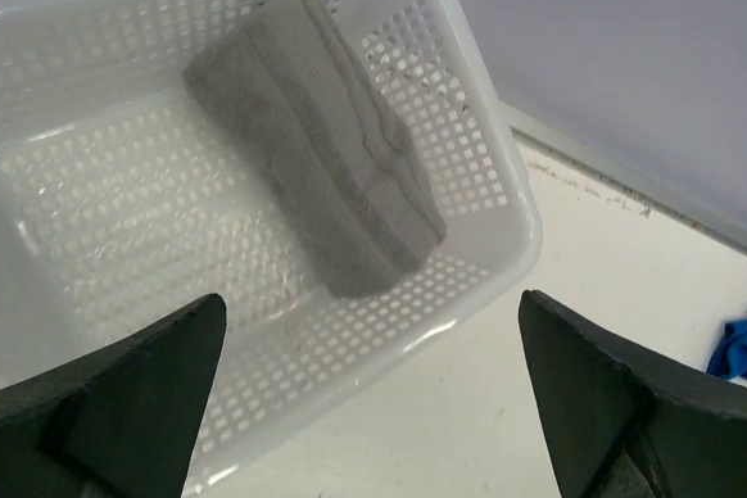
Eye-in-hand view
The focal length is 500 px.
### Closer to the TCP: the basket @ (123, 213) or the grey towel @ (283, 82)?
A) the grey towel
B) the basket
A) the grey towel

